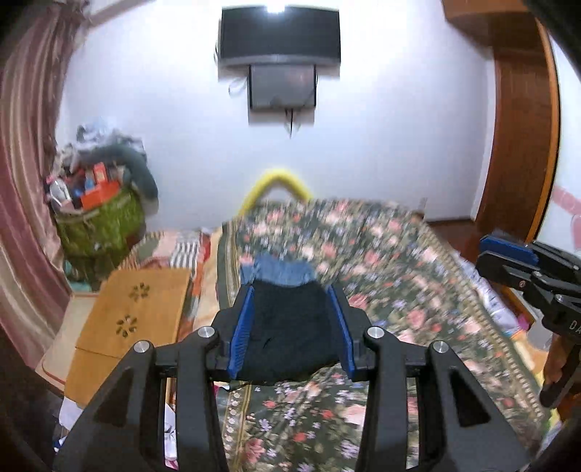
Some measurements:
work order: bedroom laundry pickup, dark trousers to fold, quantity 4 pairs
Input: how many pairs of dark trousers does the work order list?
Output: the work order lists 4 pairs of dark trousers.
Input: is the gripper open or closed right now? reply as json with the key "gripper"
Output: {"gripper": "open"}
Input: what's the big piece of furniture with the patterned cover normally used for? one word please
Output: sleeping
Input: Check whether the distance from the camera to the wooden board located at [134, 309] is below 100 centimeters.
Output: yes
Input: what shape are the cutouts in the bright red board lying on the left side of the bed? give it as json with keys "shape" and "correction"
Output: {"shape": "paw-like or flower-like", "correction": "the board is light brown, not red"}
